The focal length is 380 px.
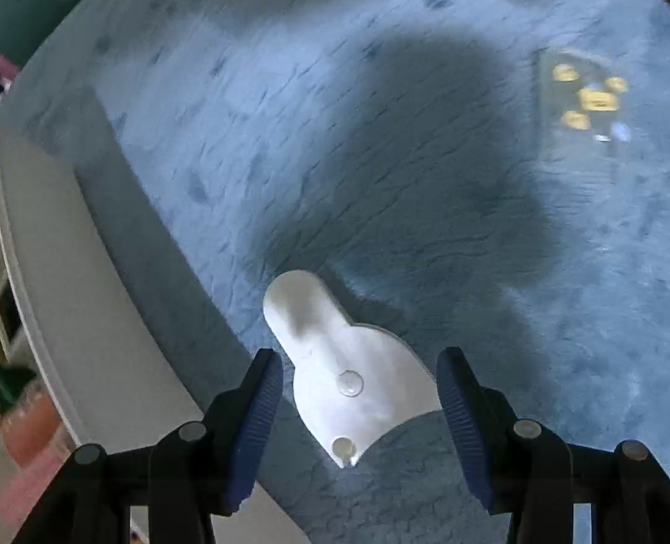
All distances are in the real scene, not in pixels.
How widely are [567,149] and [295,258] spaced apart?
143 millimetres

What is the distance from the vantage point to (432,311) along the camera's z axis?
0.158m

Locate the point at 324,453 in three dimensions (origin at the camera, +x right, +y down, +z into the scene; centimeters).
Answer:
(-0.6, 8.3, 16.0)

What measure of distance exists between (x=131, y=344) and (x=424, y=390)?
134 mm

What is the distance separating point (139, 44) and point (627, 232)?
0.330m

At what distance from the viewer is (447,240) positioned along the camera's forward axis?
16.0cm

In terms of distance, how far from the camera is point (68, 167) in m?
0.205

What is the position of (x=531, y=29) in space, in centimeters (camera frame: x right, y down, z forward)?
(11.0, -13.9, 16.2)

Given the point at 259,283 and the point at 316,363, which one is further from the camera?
the point at 259,283

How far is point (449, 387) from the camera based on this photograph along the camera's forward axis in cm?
10.3

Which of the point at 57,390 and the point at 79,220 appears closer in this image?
the point at 57,390

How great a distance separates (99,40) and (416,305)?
319 millimetres

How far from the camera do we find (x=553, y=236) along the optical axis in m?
0.151

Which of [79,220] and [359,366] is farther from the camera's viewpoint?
[79,220]

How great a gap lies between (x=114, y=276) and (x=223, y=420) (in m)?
0.140

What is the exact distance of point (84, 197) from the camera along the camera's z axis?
0.669 feet

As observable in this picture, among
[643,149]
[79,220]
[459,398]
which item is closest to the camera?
[459,398]

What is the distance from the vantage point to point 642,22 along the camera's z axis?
14.6cm

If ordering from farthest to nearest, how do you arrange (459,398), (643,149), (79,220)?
1. (79,220)
2. (643,149)
3. (459,398)

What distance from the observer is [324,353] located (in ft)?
0.490

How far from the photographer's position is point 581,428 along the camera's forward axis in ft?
0.453

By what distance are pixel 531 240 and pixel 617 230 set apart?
4.8cm

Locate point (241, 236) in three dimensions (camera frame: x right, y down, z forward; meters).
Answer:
(-0.045, -0.017, 0.178)
